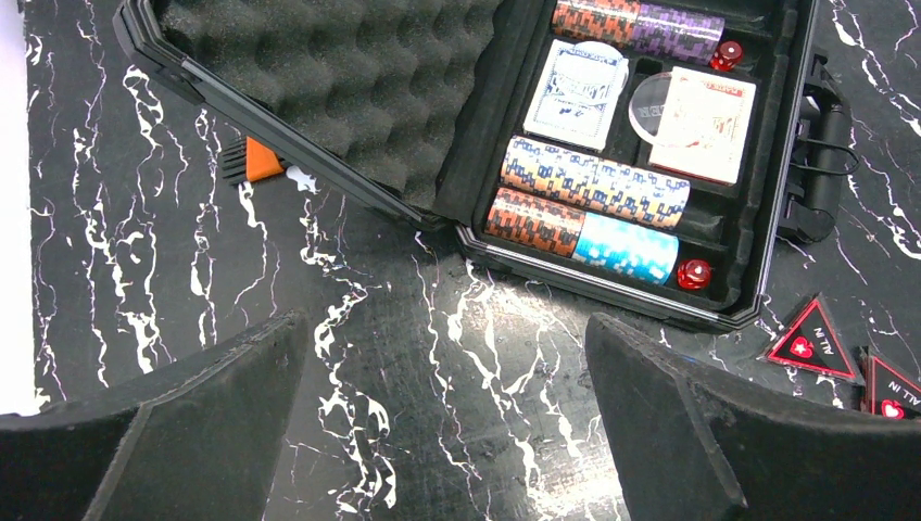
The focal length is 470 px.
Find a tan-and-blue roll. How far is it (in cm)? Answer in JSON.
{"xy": [634, 194], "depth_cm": 34.1}
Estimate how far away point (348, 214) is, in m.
0.404
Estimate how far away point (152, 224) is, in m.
0.417
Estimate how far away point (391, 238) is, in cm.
39.6
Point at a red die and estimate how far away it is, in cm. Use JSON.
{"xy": [727, 56], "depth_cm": 38.5}
